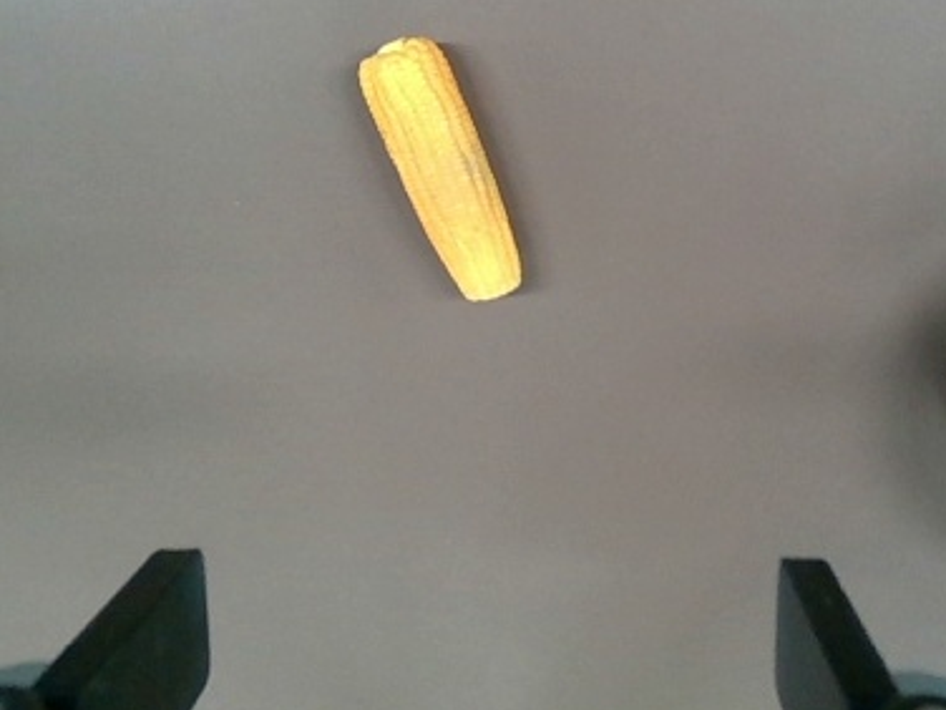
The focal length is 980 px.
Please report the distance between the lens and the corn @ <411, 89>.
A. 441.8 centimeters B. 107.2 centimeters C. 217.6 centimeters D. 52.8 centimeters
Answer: D. 52.8 centimeters
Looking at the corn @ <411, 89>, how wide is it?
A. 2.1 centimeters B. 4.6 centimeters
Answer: B. 4.6 centimeters
